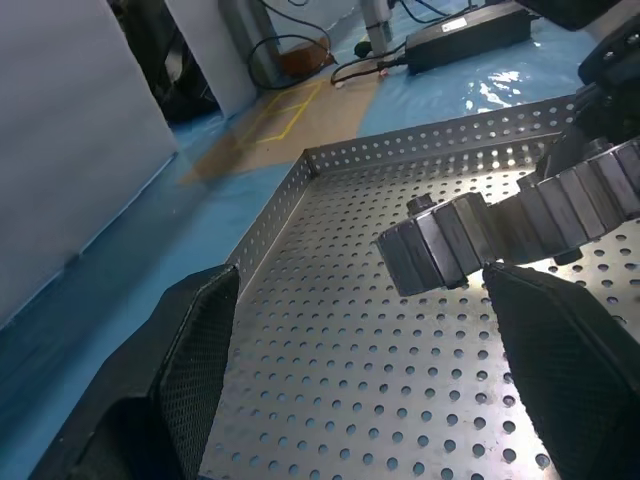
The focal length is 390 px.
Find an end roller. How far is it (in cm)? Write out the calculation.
Location: (440, 240)
Endpoints: (384, 258), (493, 225)
Size in pixels = √((493 − 384)² + (258 − 225)²) = 114 px
Actual size ≈ 4.1 cm
Distance = focal length × actual size ÷ size in pixels = 390 × 4.1 ÷ 114 = 14.0 cm
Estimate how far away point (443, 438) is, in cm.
21.4
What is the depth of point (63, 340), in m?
0.442
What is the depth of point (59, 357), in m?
0.418
